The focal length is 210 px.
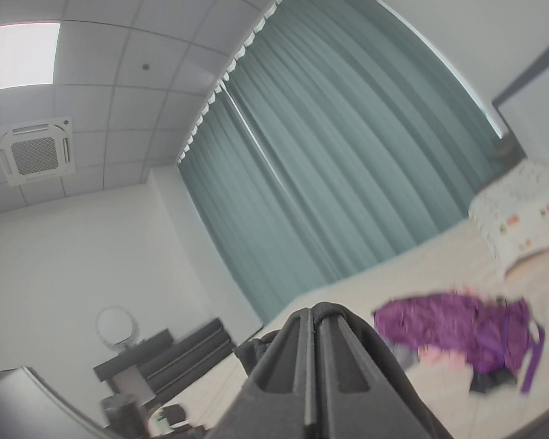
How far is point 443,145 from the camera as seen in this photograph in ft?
3.512

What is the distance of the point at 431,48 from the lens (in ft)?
2.924

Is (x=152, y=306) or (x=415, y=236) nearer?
(x=415, y=236)

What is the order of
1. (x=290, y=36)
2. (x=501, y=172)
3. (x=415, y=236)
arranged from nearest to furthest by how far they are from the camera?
(x=501, y=172), (x=415, y=236), (x=290, y=36)

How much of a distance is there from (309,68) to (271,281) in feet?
7.421

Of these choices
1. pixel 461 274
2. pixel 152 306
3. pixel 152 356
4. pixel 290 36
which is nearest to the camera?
pixel 461 274

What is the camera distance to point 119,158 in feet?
8.110

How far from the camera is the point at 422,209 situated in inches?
50.04

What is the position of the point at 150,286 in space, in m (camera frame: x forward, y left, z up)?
(2.645, 1.694, -0.905)

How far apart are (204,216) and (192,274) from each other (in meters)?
0.841

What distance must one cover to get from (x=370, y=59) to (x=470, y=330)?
172.2 centimetres

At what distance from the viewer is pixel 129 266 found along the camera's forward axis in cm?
261.1

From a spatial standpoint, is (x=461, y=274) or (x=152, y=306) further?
(x=152, y=306)

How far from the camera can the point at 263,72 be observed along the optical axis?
6.008 ft

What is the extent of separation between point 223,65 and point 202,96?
483 mm

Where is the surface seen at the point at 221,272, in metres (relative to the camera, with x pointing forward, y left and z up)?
(2.997, 0.769, -0.762)

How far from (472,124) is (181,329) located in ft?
12.062

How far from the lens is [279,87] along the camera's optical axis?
175.9cm

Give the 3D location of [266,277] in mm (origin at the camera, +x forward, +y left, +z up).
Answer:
(2541, 107, -705)

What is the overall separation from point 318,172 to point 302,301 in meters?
1.080

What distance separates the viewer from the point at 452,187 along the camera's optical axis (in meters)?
1.100

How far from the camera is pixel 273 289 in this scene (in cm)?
252.6

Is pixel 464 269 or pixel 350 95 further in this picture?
pixel 350 95
